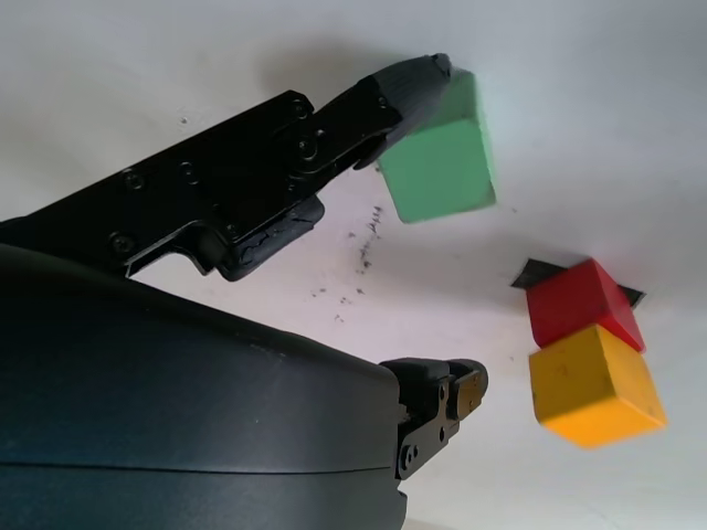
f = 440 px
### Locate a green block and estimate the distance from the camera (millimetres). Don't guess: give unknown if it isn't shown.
x=443, y=159, 190 mm

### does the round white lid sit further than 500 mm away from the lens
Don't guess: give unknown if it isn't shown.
unknown

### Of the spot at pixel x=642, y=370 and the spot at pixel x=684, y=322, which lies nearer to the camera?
spot at pixel x=642, y=370

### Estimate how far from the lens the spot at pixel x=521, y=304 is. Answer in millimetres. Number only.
311

